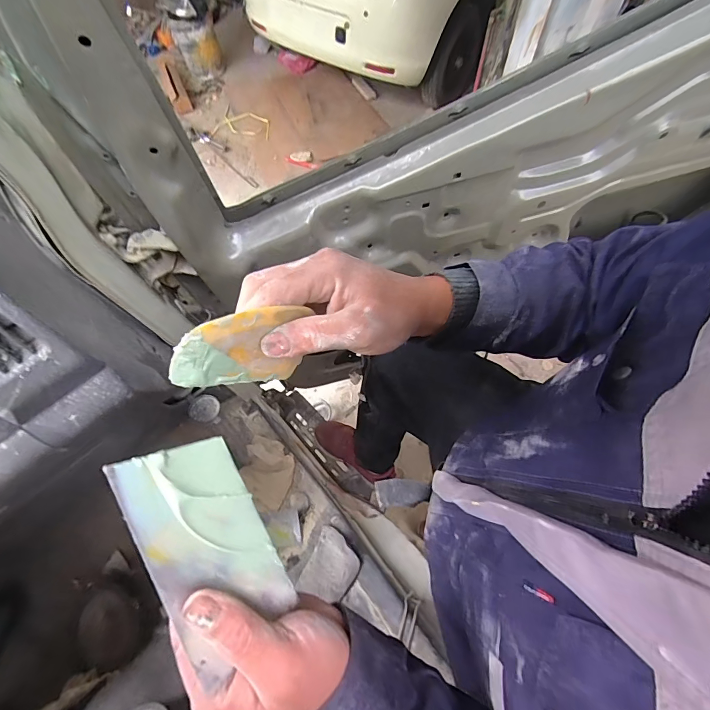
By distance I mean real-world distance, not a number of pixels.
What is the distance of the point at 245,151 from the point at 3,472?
99.58 inches

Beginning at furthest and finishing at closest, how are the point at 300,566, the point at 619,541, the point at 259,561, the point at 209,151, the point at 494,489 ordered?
the point at 209,151 → the point at 300,566 → the point at 494,489 → the point at 259,561 → the point at 619,541

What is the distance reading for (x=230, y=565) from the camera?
0.804ft

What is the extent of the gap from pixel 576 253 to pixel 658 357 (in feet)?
0.52

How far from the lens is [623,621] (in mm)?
174

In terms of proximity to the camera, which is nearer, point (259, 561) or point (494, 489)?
point (259, 561)

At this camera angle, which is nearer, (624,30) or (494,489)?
(494,489)

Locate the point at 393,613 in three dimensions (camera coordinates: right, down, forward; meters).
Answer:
(0.058, 0.394, 0.571)

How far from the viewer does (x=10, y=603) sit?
0.75 metres

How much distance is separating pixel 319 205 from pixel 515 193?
0.27m

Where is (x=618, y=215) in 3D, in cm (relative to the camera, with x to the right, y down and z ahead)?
(54.9, -29.1, 78.0)

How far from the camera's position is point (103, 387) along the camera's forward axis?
35.8cm

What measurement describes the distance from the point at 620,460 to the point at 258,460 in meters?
0.78

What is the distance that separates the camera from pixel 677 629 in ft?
0.49

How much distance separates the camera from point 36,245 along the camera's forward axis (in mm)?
408

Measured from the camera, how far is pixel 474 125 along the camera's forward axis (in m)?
0.43

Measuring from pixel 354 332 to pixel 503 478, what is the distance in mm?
177

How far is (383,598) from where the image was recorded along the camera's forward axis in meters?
0.59

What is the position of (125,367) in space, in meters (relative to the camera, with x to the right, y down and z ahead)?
(-0.245, 0.013, 0.400)

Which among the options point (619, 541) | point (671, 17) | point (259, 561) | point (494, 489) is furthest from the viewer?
point (671, 17)

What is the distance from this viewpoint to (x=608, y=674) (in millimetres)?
180

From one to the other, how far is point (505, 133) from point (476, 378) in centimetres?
36.1

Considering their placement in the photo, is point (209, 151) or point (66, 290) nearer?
point (66, 290)
